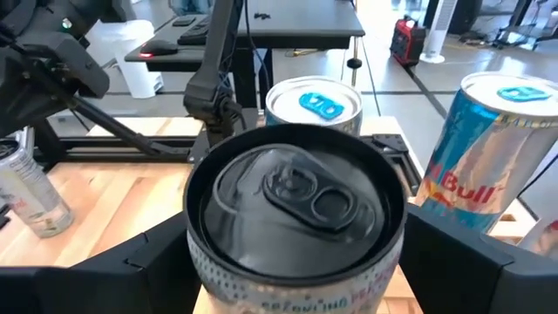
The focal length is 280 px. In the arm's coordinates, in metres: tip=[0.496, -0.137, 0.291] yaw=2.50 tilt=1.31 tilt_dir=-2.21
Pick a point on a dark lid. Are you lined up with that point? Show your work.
Dark lid: pixel (296, 201)
Spot straight below the gripper: (304, 206)
Gap right in the image ≈ -0.004 m
Gap up in the image ≈ -0.018 m
Image right, in the arm's axes = (cos(yaw), sin(yaw)) = (cos(2.50), sin(2.50)) = (-0.801, 0.598)
Image up, in the arm's axes = (-sin(yaw), cos(yaw)) = (-0.598, -0.801)
Move = gap right * image right + gap up * image up = -0.004 * (-0.801, 0.598) + (-0.018) * (-0.598, -0.801) = (0.014, 0.012) m
Target = tip + move = (0.496, -0.137) + (0.014, 0.012) = (0.510, -0.125) m
Length of the move = sqrt(0.014^2 + 0.012^2) = 0.018 m
Lined up (within 0.02 m)? 0.018 < 0.02, so yes
